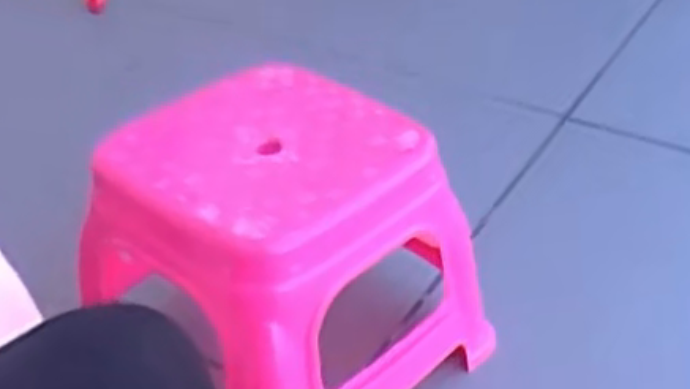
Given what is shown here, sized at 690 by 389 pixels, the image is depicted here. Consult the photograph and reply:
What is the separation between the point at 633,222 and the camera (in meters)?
1.208

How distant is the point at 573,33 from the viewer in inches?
64.83

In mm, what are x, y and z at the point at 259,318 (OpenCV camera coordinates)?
(-63, 96, 822)

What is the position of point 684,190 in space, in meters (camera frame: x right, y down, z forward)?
(0.416, -0.005, 1.223)

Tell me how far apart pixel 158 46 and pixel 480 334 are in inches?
33.89

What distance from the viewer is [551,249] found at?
1.198 metres

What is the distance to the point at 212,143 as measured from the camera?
91.2 centimetres

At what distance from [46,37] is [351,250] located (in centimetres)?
92.1

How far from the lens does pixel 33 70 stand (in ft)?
5.204

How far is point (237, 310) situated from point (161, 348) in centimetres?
39.4

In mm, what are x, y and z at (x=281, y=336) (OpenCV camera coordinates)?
(-47, 111, 828)

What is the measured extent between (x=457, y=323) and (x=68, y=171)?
84.1 centimetres

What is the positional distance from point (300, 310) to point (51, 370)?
401mm

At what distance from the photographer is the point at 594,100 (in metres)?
1.336

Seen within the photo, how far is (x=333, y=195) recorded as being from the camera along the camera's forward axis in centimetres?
83.0

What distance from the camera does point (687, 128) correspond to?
1.278 meters

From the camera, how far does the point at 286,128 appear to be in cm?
90.5
